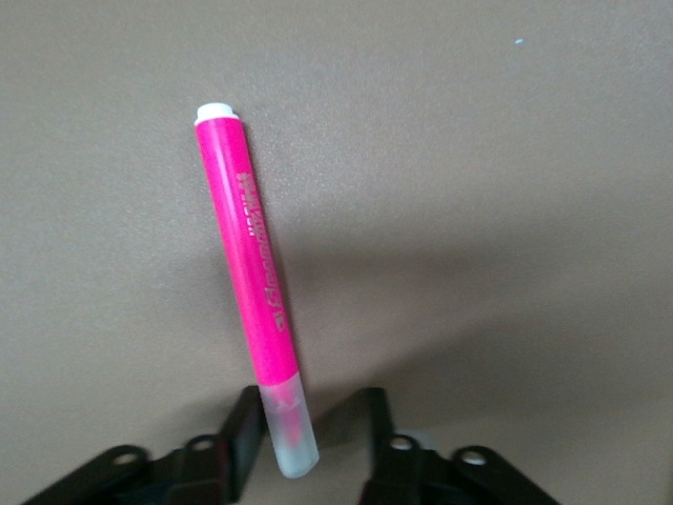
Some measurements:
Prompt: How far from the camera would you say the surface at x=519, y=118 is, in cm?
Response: Around 13.6cm.

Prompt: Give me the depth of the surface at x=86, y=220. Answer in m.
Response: 0.139m from the camera.

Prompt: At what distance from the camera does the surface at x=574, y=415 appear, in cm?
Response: The depth is 15.0cm.

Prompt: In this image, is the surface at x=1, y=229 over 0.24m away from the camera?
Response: No

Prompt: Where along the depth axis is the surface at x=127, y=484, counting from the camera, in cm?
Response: 10.3cm or so.

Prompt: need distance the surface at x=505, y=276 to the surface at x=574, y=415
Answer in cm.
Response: The distance is about 6.0cm.

